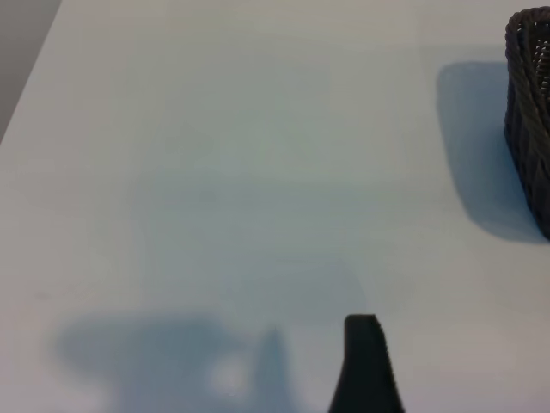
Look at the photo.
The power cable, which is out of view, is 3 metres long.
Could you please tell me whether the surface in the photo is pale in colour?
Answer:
Yes, it is pale.
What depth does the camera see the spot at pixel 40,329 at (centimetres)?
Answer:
31.6 cm
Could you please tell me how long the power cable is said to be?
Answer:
The power cable is 3 metres long.
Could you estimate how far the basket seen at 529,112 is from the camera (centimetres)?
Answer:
34.5 cm
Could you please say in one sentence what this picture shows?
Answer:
The picture shows a mostly empty pale surface with part of a dark woven basket at the right and a dark gripper finger at the bottom.
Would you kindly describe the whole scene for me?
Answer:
A pale, smooth surface fills most of the view, with soft bluish shadows falling across it. A dark woven basket is partly visible at the right edge. A dark gripper finger reaches in from the bottom.
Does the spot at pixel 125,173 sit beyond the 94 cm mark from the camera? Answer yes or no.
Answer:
No
